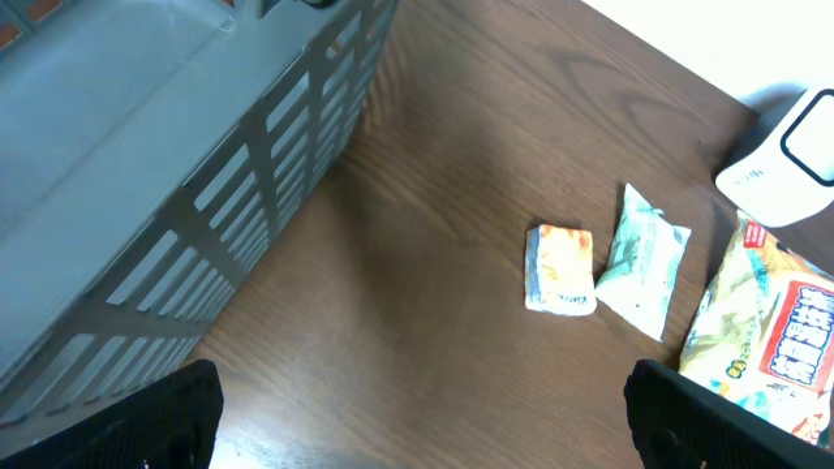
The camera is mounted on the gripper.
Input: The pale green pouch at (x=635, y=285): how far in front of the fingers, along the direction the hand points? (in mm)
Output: 237 mm forward.
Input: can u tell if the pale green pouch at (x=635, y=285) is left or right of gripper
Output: It's right for the pale green pouch at (x=635, y=285).
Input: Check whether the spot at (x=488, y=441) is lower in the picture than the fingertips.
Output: Yes.
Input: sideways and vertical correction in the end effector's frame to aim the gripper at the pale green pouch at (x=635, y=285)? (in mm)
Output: You'd move 186 mm right and 127 mm down.
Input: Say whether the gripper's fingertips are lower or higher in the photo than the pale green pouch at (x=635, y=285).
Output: In the photo, the gripper's fingertips appear lower than the pale green pouch at (x=635, y=285).
